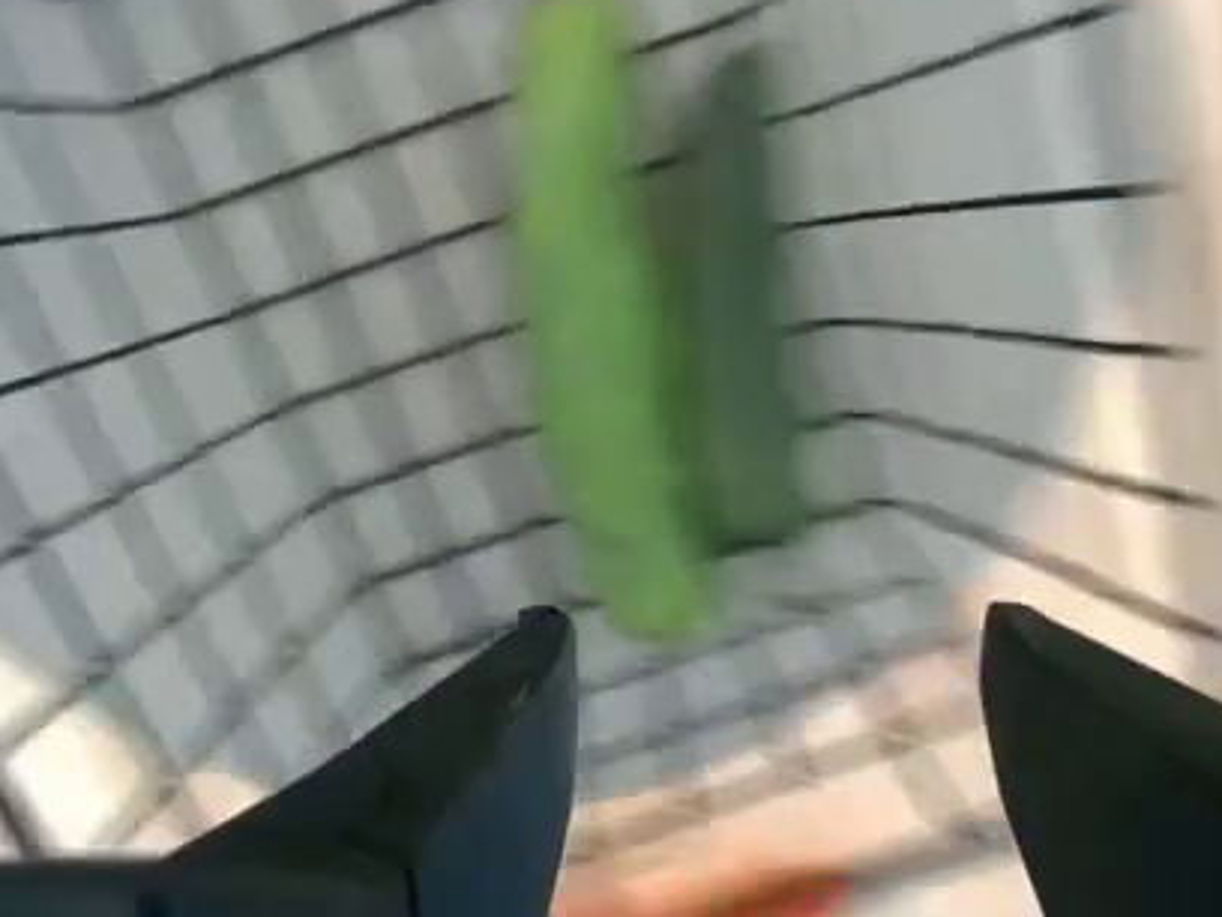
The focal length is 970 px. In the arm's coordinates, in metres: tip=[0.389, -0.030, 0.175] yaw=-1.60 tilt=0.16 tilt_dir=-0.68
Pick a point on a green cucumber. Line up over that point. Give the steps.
Green cucumber: pixel (603, 349)
Spot straight below the gripper: (654, 441)
Error right in the picture ≈ -0.013 m
Error up in the picture ≈ 0.024 m
Picture right, in the arm's axes = (cos(yaw), sin(yaw)) = (cos(-1.60), sin(-1.60)) = (-0.029, -1.000)
Picture up, in the arm's axes = (-sin(yaw), cos(yaw)) = (1.000, -0.029)
Move = error right · picture right + error up · picture up = -0.013 · (-0.029, -1.000) + 0.024 · (1.000, -0.029) = (0.024, 0.012) m
Target = tip + move = (0.389, -0.030) + (0.024, 0.012) = (0.413, -0.018) m
Distance to move = √(0.024² + 0.012²) = 0.027 m
Lined up already (within 0.02 m)? 0.027 ≥ 0.02, so no
